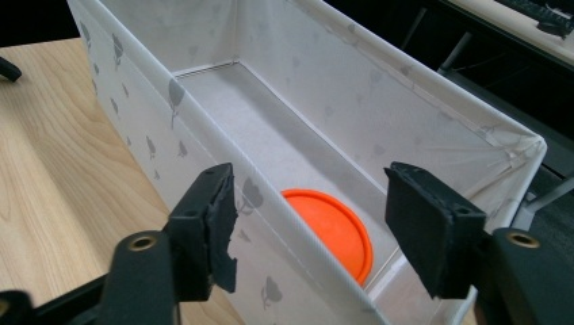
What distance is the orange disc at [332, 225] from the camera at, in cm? Roughly 36.6 centimeters from the viewpoint.
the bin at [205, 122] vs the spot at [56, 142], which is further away Probably the spot at [56, 142].
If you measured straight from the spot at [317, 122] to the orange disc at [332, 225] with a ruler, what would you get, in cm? I'd say 20.0 centimeters.
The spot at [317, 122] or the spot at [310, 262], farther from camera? The spot at [317, 122], I'd say.
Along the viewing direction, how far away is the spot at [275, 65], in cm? The spot at [275, 65] sits about 52.1 centimeters away.
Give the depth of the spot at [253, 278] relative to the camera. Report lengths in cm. I'd estimate 22.3 centimeters.
